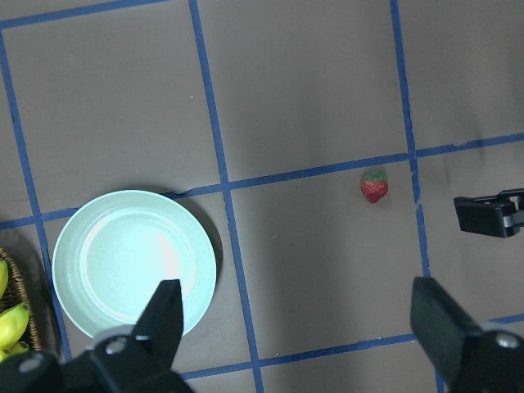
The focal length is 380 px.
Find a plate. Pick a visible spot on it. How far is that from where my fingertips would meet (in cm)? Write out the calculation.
Where the fingertips would meet: pixel (296, 288), depth: about 15.9 cm
Plate: pixel (132, 239), depth: about 46.1 cm
Ahead = object depth - fingertip depth = 46.1 - 15.9 = 30.2 cm
Right of the fingertips: about -17.6 cm
Down from the fingertips: about 1.5 cm
Total distance = sqrt(ahead^2 + right^2 + down^2) = sqrt(30.2^2 + (-17.6)^2 + 1.5^2) = 35.0 cm
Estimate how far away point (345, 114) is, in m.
0.46
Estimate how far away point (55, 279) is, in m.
0.44
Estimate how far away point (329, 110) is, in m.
0.46
